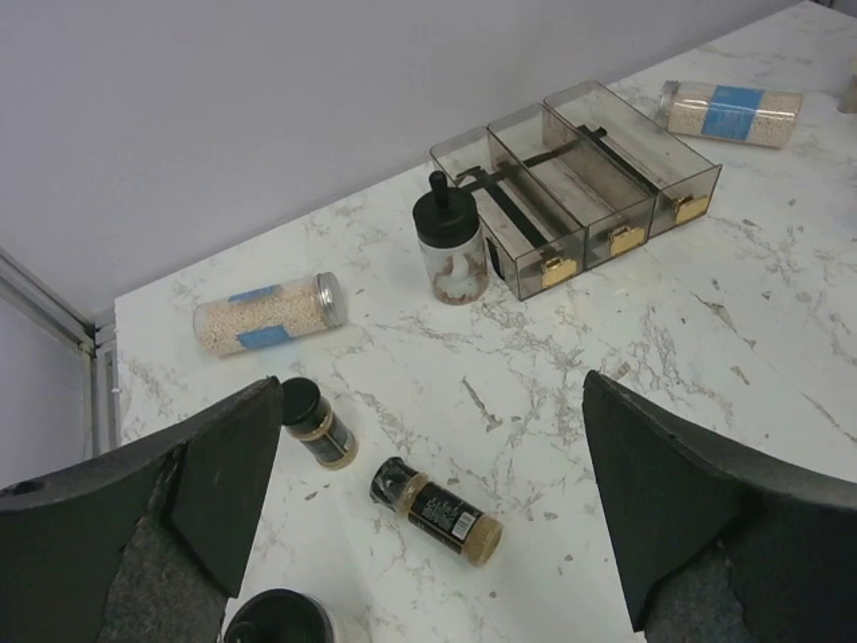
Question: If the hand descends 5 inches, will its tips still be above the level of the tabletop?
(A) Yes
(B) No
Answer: (A)

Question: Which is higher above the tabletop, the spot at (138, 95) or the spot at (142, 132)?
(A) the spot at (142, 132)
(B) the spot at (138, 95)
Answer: (B)

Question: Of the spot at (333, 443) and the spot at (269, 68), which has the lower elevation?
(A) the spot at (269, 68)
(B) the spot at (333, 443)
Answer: (B)

